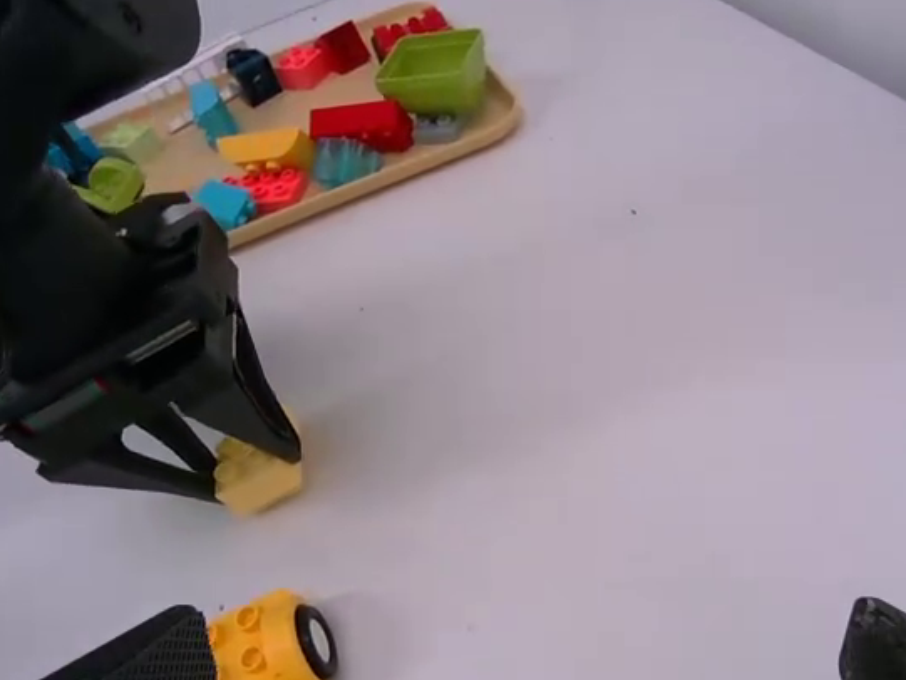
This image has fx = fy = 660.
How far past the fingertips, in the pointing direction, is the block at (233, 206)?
359 mm
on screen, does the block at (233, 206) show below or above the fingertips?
above
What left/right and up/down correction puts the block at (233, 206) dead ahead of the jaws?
left by 186 mm; up by 0 mm
